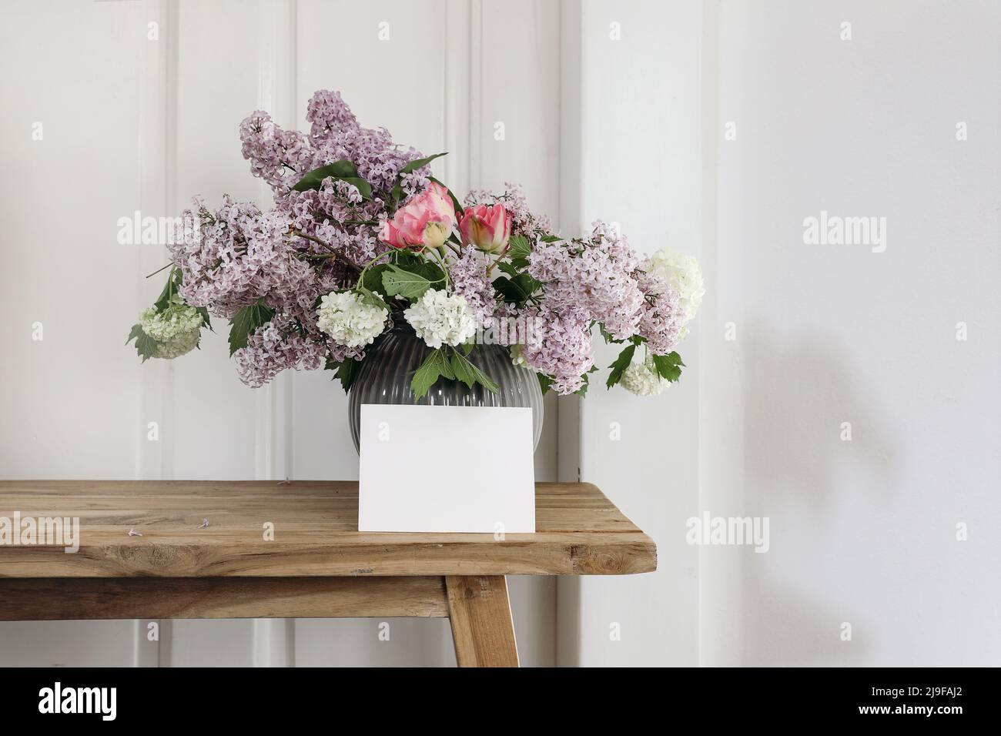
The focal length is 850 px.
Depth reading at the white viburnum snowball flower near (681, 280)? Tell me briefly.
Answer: The depth is 84.3 centimetres.
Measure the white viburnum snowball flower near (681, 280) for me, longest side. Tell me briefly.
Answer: close to 7.2 centimetres
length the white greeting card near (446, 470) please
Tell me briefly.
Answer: About 15.7 centimetres.
